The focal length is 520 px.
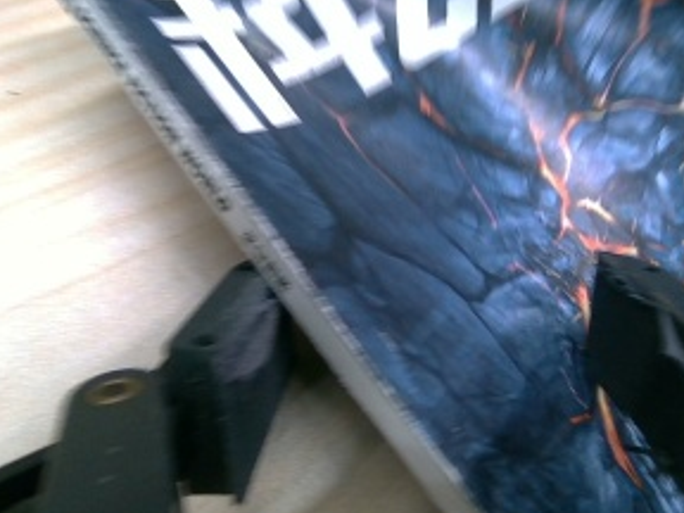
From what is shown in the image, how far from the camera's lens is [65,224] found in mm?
111

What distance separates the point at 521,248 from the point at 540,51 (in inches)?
1.88

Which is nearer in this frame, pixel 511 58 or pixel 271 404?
pixel 271 404

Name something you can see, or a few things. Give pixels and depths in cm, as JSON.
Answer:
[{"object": "magazine", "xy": [511, 157], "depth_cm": 10.3}]

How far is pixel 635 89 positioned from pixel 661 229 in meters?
0.034

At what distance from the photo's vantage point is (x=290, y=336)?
0.089 metres

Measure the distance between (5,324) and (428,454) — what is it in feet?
0.264

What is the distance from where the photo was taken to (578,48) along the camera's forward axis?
0.114 m

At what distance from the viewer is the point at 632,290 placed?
7.7 cm

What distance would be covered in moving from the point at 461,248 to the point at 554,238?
0.020 metres

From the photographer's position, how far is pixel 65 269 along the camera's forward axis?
0.107 m

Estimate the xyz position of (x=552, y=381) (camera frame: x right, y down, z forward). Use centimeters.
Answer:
(3.8, 2.3, 8.9)

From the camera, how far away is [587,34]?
0.114 m

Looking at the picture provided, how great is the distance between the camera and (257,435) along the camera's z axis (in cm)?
7.6

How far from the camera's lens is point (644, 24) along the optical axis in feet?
0.384

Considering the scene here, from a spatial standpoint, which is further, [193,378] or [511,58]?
[511,58]

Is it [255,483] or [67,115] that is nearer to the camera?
[255,483]

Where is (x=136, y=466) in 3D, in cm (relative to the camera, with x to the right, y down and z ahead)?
(-2.1, 2.2, 5.5)
